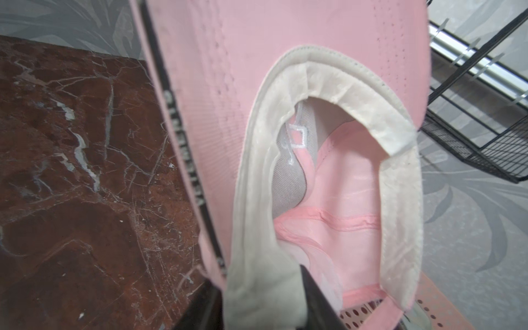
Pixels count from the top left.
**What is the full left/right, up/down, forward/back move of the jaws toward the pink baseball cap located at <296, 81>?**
1.9 cm right / 8.1 cm up / 4.2 cm forward

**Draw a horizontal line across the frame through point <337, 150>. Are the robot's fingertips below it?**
yes

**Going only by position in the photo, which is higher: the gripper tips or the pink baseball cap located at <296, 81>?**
the pink baseball cap located at <296, 81>

